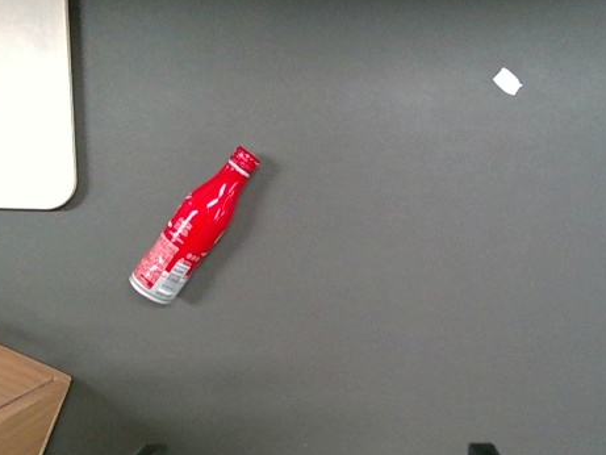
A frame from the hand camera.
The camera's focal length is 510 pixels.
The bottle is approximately 50 mm in width.
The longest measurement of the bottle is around 185 mm.
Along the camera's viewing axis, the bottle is 516 mm out.
